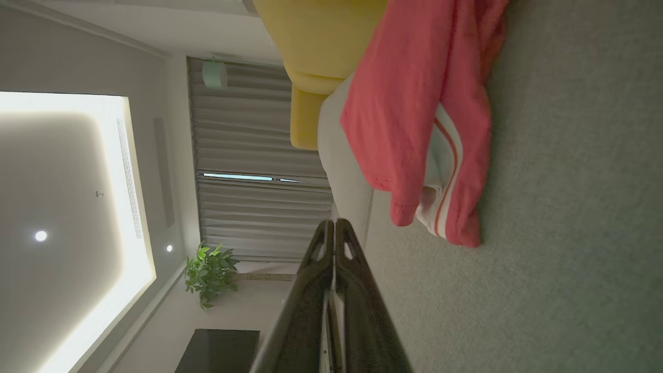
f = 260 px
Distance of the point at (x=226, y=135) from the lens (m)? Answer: Around 3.50 meters
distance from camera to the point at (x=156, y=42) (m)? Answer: Around 2.45 meters
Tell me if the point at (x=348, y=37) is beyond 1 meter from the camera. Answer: No
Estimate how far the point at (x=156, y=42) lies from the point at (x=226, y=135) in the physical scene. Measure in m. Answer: Around 1.27 meters
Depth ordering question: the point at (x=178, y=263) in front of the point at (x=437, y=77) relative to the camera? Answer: No
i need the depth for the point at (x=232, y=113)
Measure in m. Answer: Around 3.41 meters
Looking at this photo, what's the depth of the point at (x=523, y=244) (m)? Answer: Around 0.13 meters
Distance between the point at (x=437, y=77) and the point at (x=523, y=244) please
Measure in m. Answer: Around 0.11 meters
